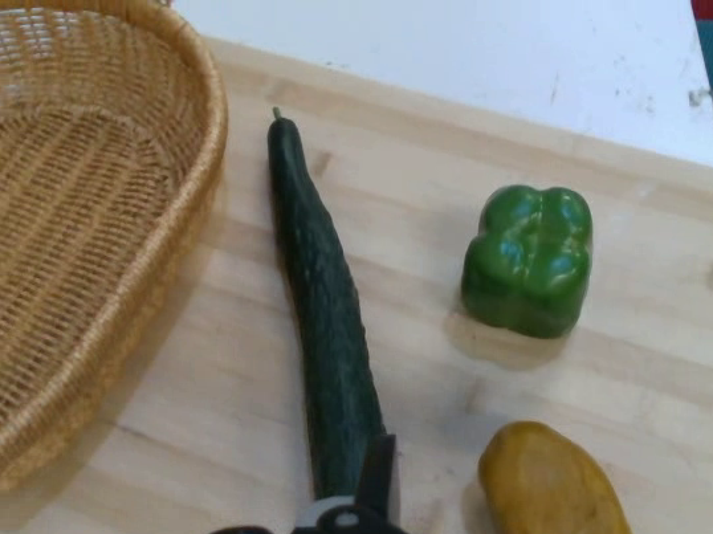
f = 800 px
**Question:** Do you know how wide the pepper at column 529, row 259 is? Spell it out.
**Answer:** Six centimetres

**Question:** camera to the potato at column 557, row 506 distance pls
Spell it out.
**Answer:** Thirty-four centimetres

**Question:** Need the farther of the cucumber at column 325, row 318 and the basket at column 80, row 224 from the camera.
**Answer:** The basket

